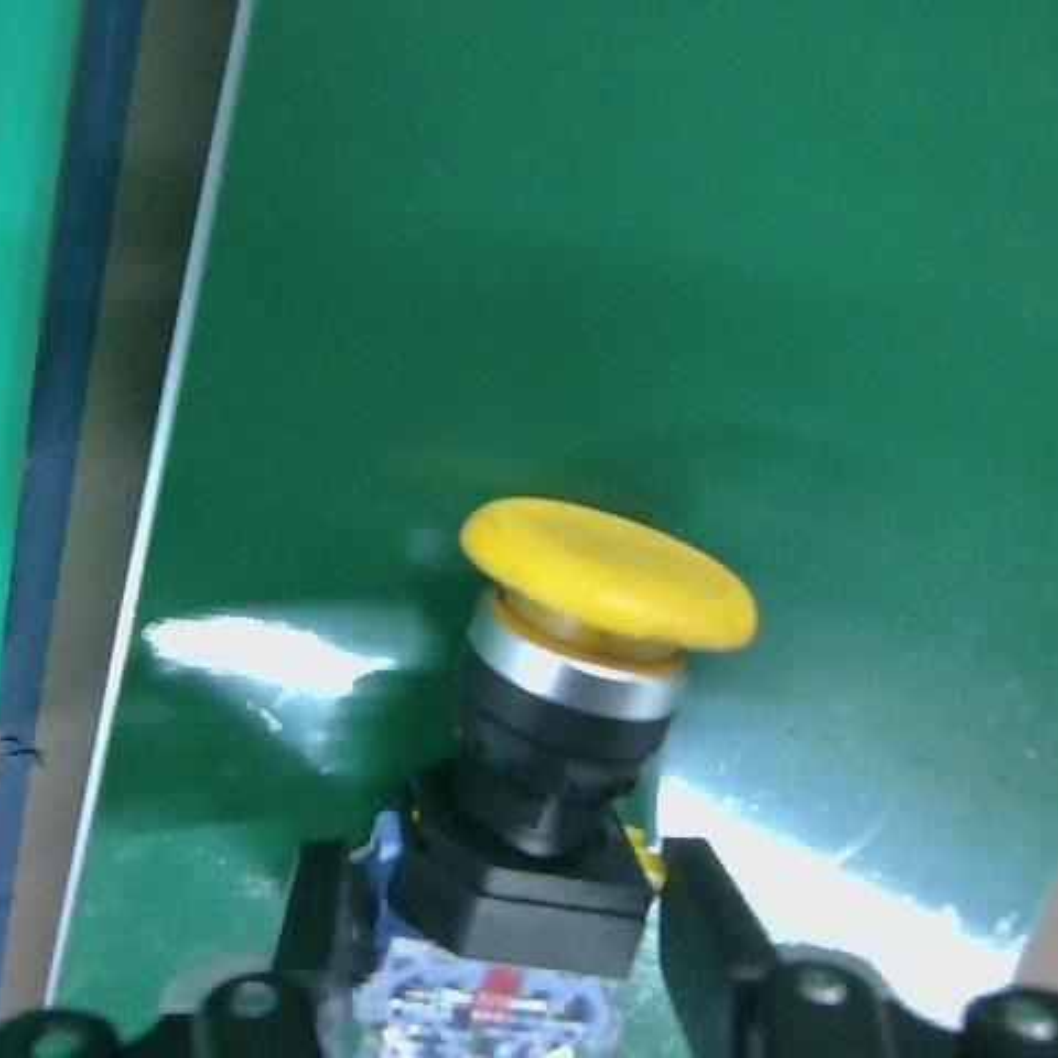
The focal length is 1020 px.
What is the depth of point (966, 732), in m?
0.15
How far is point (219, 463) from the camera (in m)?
0.14
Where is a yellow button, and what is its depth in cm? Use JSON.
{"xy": [596, 578], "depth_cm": 12.4}
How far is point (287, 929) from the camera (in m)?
0.12
